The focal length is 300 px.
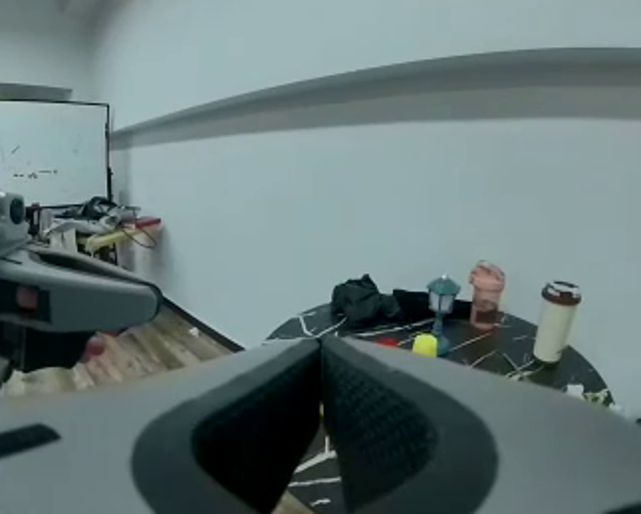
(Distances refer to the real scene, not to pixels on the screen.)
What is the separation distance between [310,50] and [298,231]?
0.765 m

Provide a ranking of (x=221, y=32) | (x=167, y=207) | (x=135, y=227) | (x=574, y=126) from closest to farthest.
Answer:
(x=574, y=126) → (x=221, y=32) → (x=135, y=227) → (x=167, y=207)

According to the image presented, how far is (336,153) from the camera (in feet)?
3.743

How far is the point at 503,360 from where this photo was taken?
2.154 feet

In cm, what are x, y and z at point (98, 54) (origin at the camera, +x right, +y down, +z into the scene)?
(-262.3, -221.0, 246.6)

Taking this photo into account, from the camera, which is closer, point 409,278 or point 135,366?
point 409,278

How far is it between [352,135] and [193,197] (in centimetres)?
121.6

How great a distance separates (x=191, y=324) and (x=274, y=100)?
1.705m

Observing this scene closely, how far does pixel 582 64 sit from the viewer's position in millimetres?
568

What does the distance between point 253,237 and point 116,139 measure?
7.679 feet

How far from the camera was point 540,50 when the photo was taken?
0.540 meters

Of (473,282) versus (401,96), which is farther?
(401,96)

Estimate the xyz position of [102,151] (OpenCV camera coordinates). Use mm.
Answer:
(-1966, -860, 2209)

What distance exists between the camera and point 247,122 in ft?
4.603

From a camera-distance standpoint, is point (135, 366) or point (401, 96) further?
point (135, 366)

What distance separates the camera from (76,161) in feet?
6.776

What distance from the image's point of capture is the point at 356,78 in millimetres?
937

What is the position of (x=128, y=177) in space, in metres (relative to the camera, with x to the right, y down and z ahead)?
(-1.860, -0.698, 2.514)

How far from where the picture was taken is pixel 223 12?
115.6cm

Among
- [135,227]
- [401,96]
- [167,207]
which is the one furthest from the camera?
[167,207]

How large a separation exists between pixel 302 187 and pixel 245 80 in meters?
0.552

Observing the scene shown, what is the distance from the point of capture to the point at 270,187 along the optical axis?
4.577 ft

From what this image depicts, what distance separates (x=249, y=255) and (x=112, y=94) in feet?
7.435
